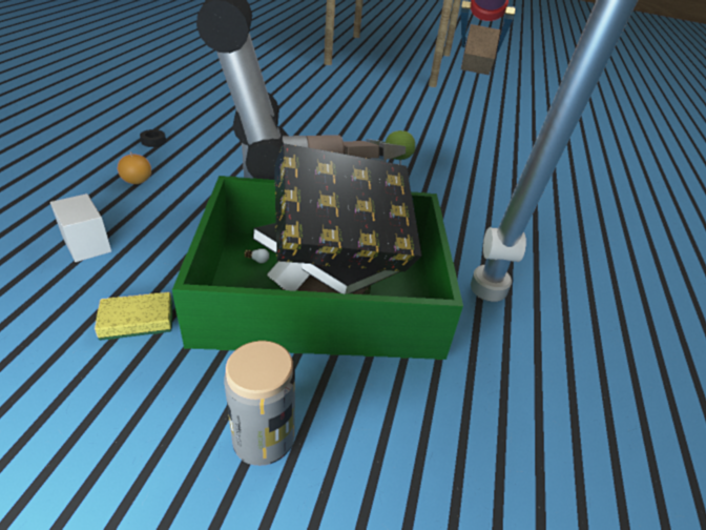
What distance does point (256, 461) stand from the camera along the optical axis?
615mm

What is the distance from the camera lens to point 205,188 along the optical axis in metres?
1.09

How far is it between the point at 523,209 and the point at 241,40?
528mm

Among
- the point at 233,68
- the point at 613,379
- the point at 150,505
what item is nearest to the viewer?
the point at 150,505

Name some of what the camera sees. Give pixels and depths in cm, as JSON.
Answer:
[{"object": "block", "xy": [288, 274], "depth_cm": 77.2}, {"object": "jar", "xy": [261, 402], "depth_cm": 54.1}, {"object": "box", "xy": [480, 49], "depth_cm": 112.2}]

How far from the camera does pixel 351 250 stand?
72.2 cm

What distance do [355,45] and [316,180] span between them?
4.662 ft

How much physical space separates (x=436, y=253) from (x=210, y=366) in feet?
1.32

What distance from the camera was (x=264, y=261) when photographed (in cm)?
90.6

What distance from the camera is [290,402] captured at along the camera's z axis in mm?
575

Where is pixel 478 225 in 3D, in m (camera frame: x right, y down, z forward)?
(0.277, -0.086, 1.076)

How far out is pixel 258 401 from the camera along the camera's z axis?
1.776 ft

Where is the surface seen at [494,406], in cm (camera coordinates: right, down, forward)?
(20.8, 20.8, 71.8)

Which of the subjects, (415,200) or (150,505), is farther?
(415,200)

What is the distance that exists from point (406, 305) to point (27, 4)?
202.9 cm

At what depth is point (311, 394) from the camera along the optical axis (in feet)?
2.34

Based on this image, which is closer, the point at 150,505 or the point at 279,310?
the point at 150,505

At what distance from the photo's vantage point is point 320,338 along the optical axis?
74.5 centimetres
